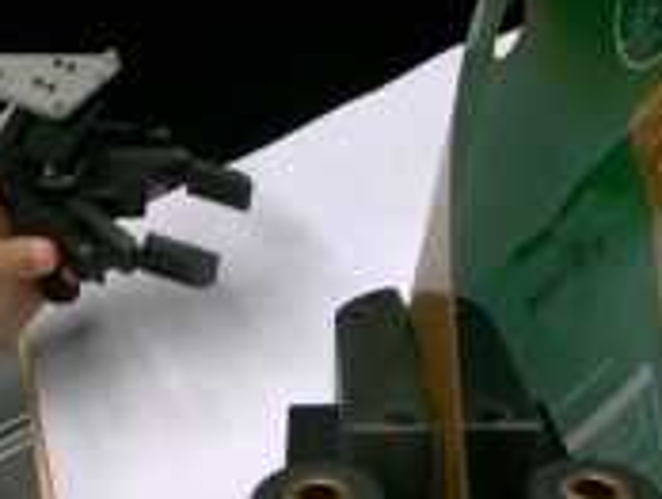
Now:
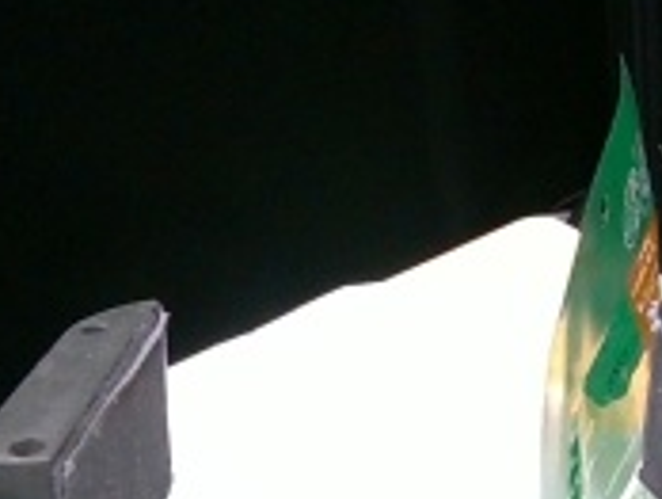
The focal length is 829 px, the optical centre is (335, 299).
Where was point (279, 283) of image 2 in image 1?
[360, 90]
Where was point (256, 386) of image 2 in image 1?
[392, 132]
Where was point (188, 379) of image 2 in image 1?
[329, 132]
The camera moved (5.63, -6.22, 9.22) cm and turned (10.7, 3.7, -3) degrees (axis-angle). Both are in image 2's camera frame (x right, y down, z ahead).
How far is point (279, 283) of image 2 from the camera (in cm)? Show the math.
Match in image 1: (360, 90)
Lens distortion: small
Without the rotation = (360, 90) rotated by (-10.7, -3.7, 3) degrees = (313, 249)
Parallax in x = 313 − 279 = 34 px
Pixels from centre = 313 − 335 = -22 px
Depth = (focal length × move right − pixels from centre × move ahead) / parallax = (829 × 5.63 − (-22) × 9.22) / 34 = (4667.27 − (-202.84)) / 34 = 4870.11 / 34 = 143.2 cm
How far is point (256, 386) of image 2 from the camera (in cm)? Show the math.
Match in image 1: (392, 132)
Lens distortion: small
Without the rotation = (392, 132) rotated by (-10.7, -3.7, 3) degrees = (342, 291)
Parallax in y = 291 − 386 = -95 px
Pixels from centre = 291 − 299 = -8 px
Depth = (focal length × move down − pixels from centre × move ahead) / parallax = (829 × (-6.22) − (-8) × 9.22) / (-95) = (-5156.38 − (-73.76)) / (-95) = -5082.62 / (-95) = 53.5 cm
